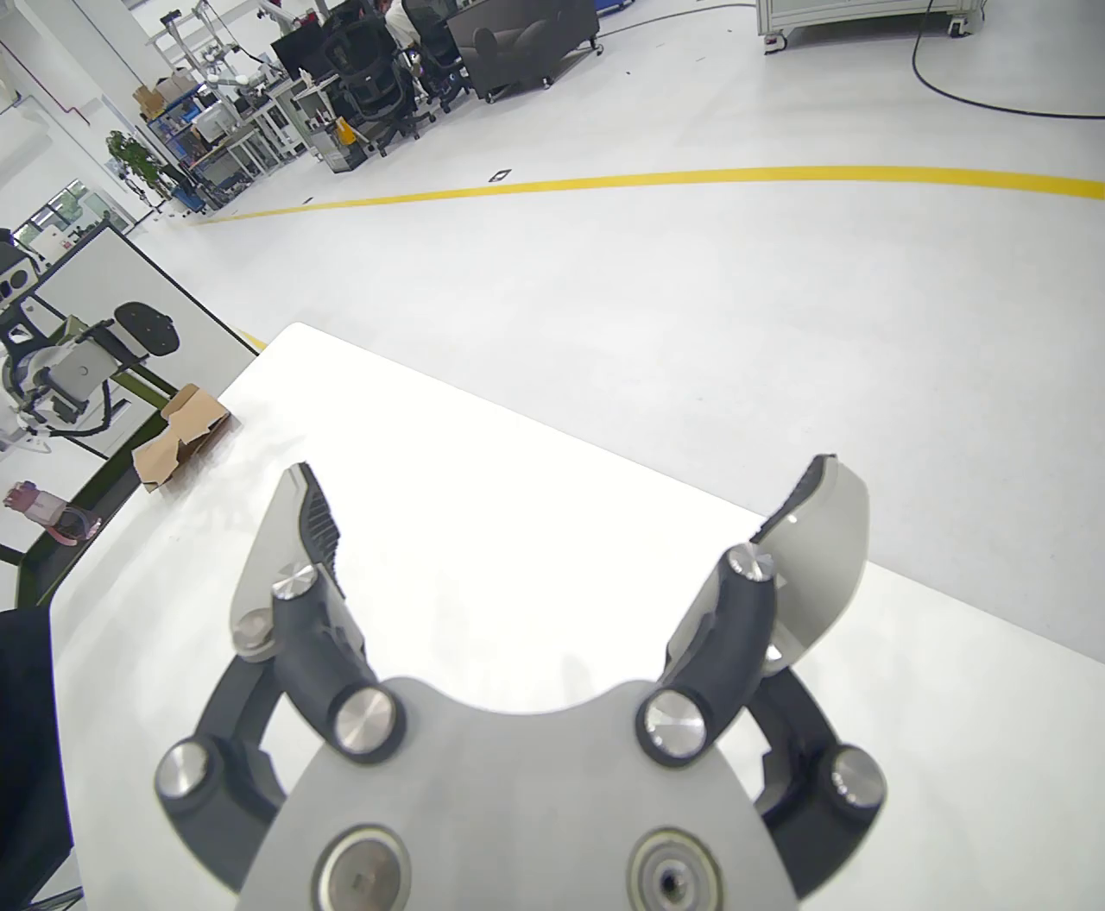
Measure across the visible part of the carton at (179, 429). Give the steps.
Real span ≈ 14.5 cm
Endpoints: (138, 474), (210, 396)
Apparent span = √((210 − 138)² + (474 − 396)²) = 106 px
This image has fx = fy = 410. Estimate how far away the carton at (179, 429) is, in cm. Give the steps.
Distance = focal length × real span / apparent span = 410 × 14.5 / 106 = 56.1 cm
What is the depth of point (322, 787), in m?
0.05
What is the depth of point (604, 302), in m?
1.40
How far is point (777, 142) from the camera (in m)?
1.57
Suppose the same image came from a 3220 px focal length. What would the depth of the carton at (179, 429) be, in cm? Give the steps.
Distance = focal length × real span / apparent span = 3220 × 14.5 / 106 = 440.5 cm
